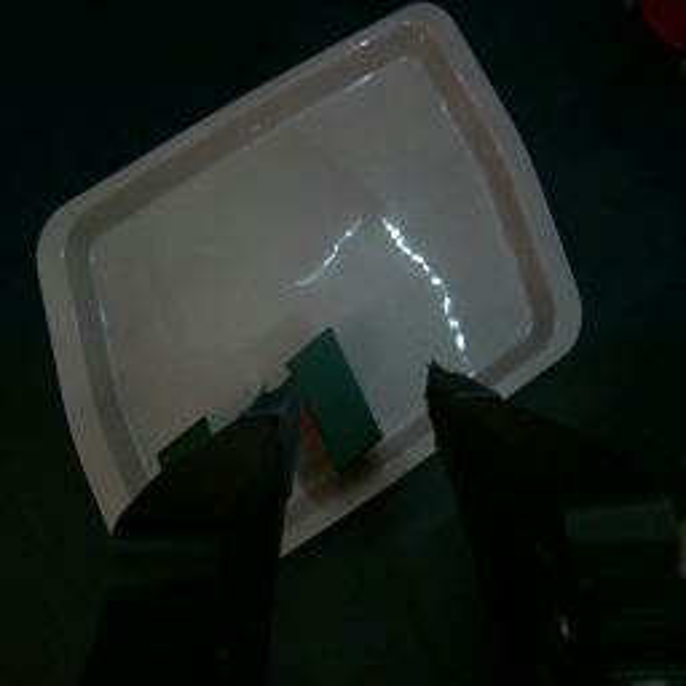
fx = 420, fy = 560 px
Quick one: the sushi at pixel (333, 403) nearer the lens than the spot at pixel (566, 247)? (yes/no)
Yes.
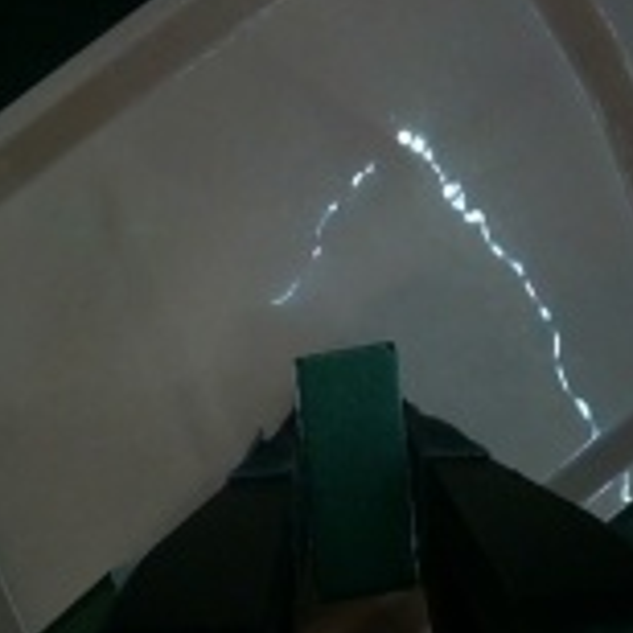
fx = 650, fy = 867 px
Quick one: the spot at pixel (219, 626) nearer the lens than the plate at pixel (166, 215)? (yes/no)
Yes.
